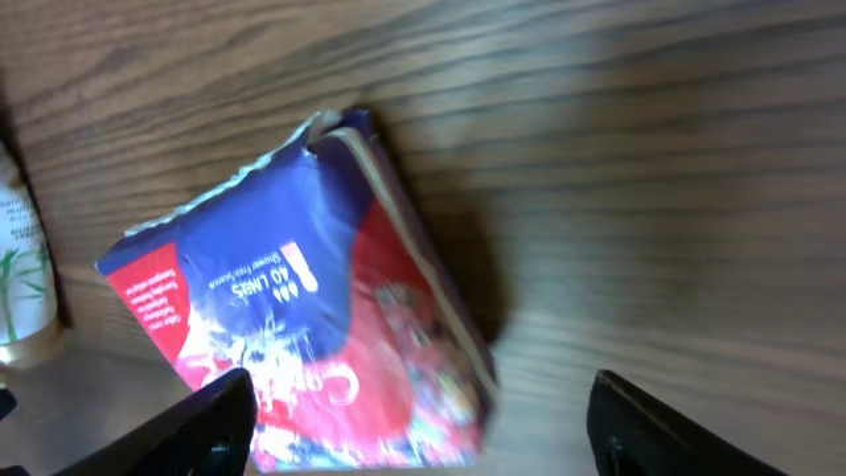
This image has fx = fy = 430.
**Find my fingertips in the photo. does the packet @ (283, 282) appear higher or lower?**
higher

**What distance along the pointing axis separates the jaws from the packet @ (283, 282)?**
about 1.9 inches

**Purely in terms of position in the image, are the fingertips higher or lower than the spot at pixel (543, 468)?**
higher

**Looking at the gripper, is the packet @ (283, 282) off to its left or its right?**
left

